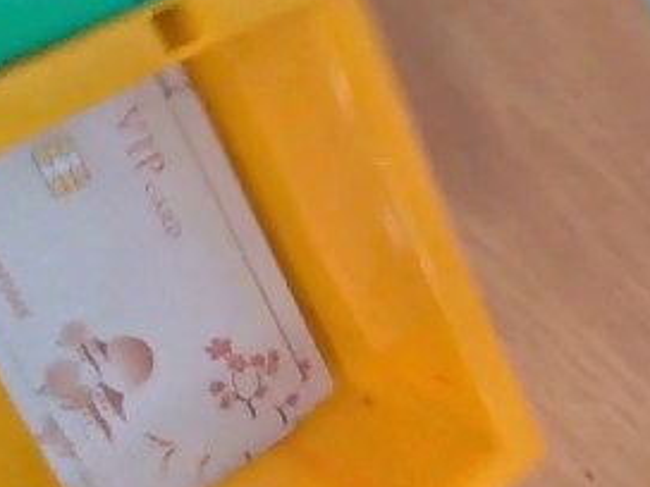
Could you check if the surface at (x=125, y=421) is closer to the camera than 50 cm? yes
what depth is the surface at (x=311, y=56) at
Use centimeters. 17.1 cm
the surface at (x=524, y=421) or the surface at (x=206, y=469) nearer to camera the surface at (x=524, y=421)
Which is the more distant of the surface at (x=407, y=220) and the surface at (x=158, y=399)? the surface at (x=158, y=399)
Please report the distance between the lens and the surface at (x=424, y=426). Use centimeters. 21.2 cm
What's the distance between the surface at (x=407, y=220) and the surface at (x=158, y=399) in centimeters? 7.9 cm
Distance from the surface at (x=311, y=56) to the surface at (x=424, y=426) in centimeters? 8.9 cm
How far from the surface at (x=206, y=469) is the surface at (x=524, y=421) in centimeters? 7.9 cm
